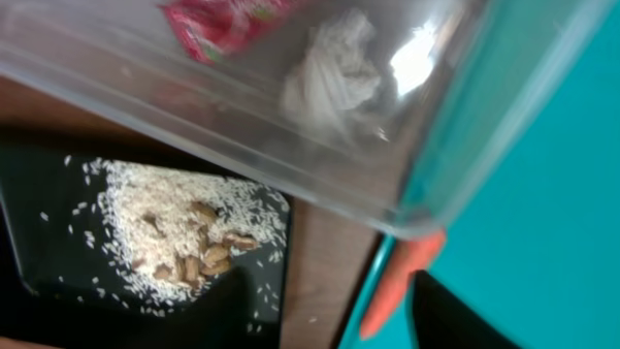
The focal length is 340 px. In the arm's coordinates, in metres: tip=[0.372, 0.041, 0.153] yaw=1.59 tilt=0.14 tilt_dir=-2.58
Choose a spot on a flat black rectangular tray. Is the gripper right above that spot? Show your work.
Flat black rectangular tray: at (52, 256)
Spot straight below the gripper: (345, 140)
Offset right in the image ≈ -0.261 m
Offset up in the image ≈ -0.118 m
Image right, in the arm's axes = (cos(yaw), sin(yaw)) = (cos(1.59), sin(1.59)) = (-0.019, 1.000)
Image up, in the arm's axes = (-sin(yaw), cos(yaw)) = (-1.000, -0.019)
Move = offset right · image right + offset up · image up = -0.261 · (-0.019, 1.000) + (-0.118) · (-1.000, -0.019) = (0.123, -0.259) m
Target = tip + move = (0.372, 0.041) + (0.123, -0.259) = (0.495, -0.218) m
Length of the move = √(0.123² + (-0.259)²) = 0.287 m
Lined up (within 0.02 m)? 0.287 ≥ 0.02, so no
